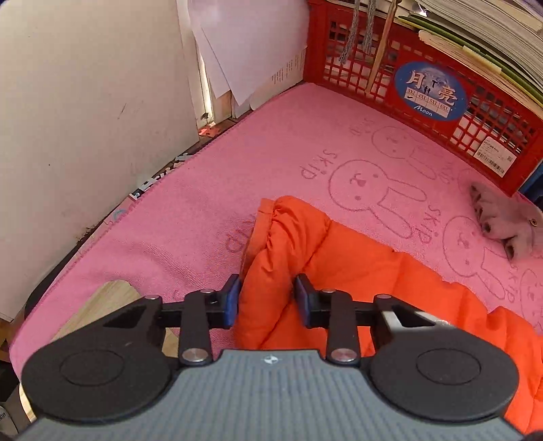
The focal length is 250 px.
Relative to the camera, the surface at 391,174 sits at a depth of 9.6 in.
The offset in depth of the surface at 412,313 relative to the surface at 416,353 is 1.0 in.
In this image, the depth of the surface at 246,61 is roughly 9.7 in.
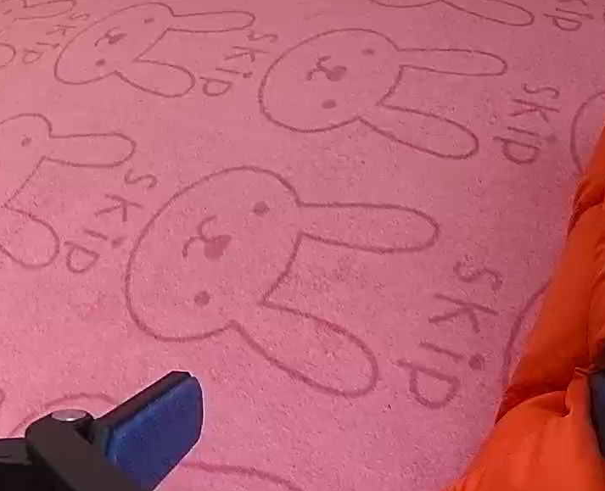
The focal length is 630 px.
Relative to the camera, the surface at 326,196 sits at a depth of 9.0 in.
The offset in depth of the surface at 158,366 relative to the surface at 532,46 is -2.9 in.
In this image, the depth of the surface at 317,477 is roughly 6.6 in.
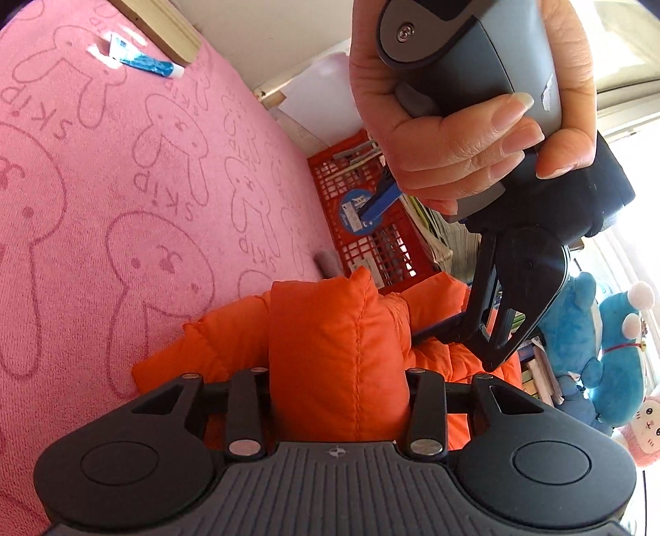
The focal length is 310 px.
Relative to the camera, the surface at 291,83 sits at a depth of 17.9 in.
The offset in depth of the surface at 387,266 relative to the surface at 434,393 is 16.0 in.
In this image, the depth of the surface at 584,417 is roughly 13.1 in.
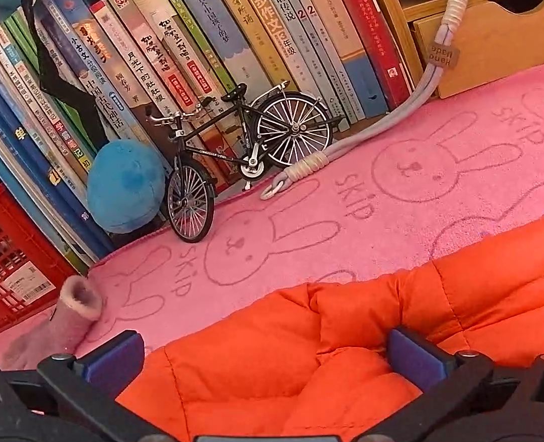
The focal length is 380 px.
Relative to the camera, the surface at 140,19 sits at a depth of 10.5 in.
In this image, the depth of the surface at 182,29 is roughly 10.8 in.
